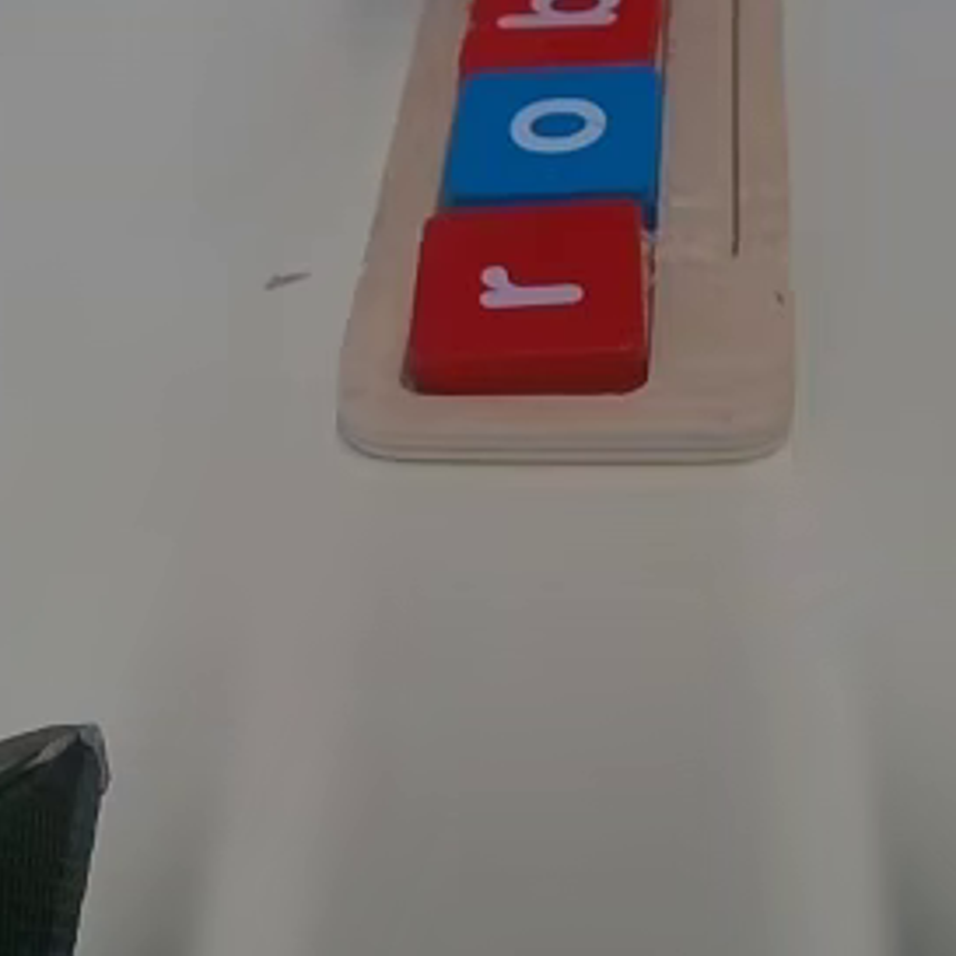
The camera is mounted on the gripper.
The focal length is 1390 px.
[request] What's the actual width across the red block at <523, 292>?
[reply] 34 mm
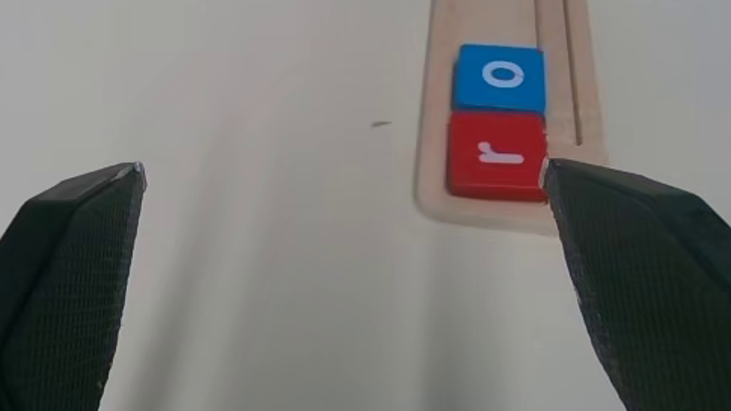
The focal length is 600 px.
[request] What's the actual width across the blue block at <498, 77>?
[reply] 30 mm
